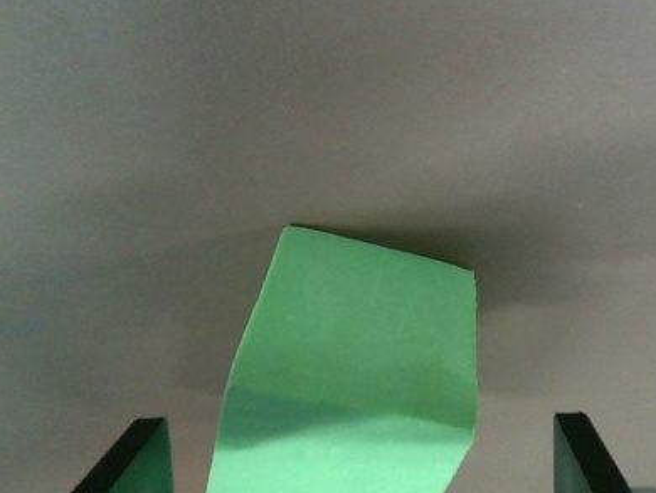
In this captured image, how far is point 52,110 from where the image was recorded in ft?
0.60

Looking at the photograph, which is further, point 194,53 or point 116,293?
point 116,293

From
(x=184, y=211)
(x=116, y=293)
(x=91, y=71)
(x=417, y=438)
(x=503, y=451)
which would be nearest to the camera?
(x=417, y=438)

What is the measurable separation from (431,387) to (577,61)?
0.09 meters

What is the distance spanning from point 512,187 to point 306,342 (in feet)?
0.23

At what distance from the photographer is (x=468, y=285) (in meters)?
0.18

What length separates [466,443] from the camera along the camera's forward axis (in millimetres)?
145

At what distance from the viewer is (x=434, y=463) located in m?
0.15

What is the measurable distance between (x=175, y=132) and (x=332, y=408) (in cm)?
8.7

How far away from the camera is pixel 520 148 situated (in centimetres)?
16.8

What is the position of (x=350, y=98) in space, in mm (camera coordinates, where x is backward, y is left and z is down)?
(-166, -6, -38)

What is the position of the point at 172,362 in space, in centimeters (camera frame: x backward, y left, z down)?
(-24.5, 5.5, 4.1)

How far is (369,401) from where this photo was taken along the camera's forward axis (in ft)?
0.47

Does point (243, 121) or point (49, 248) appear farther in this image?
point (49, 248)

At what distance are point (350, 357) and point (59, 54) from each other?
0.11 m

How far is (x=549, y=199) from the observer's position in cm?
17.7

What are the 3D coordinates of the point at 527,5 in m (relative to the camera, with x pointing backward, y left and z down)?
(-0.143, -0.046, -0.056)

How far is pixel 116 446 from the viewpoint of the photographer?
0.465 feet

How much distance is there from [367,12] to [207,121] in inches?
2.12

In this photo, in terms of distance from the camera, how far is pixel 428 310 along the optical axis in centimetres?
17.0

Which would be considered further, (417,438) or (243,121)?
(243,121)

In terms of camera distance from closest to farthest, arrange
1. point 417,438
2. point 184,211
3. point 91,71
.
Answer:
1. point 417,438
2. point 91,71
3. point 184,211
